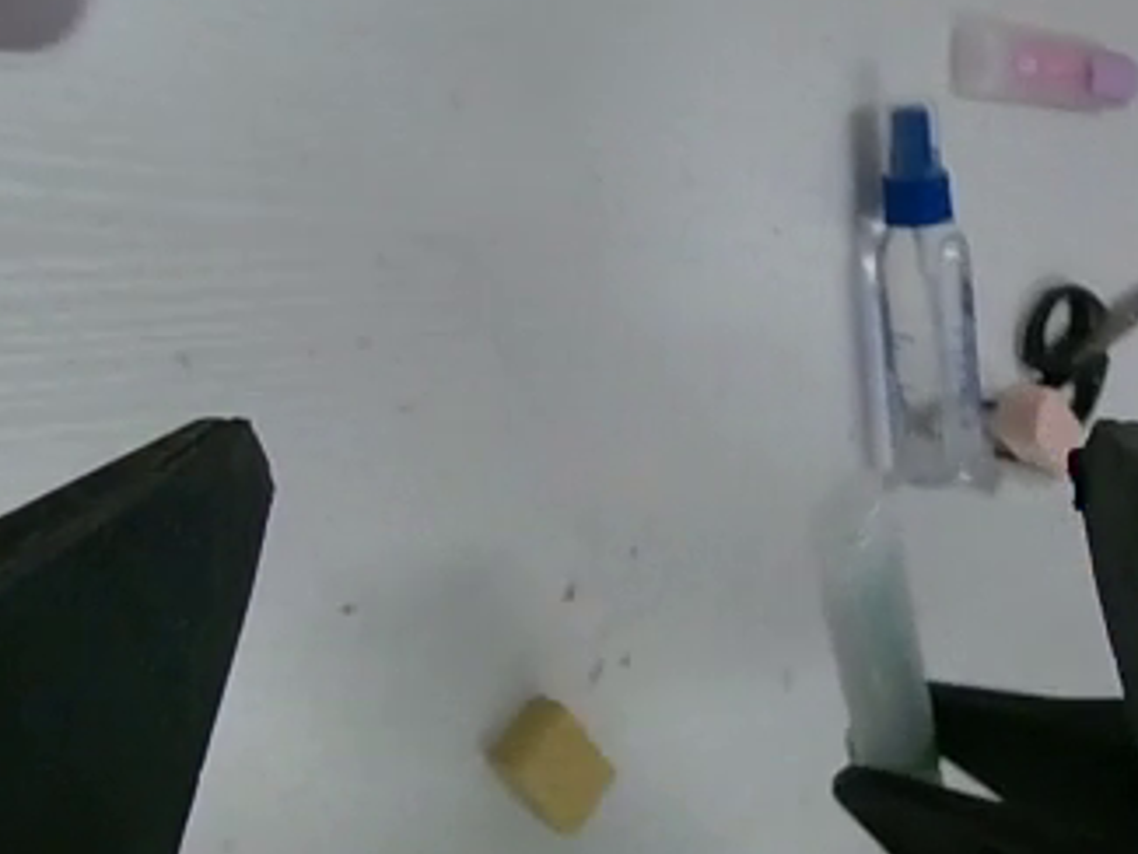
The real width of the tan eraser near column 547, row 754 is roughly 2.4 cm.
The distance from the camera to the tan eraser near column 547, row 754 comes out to 35.7 cm.
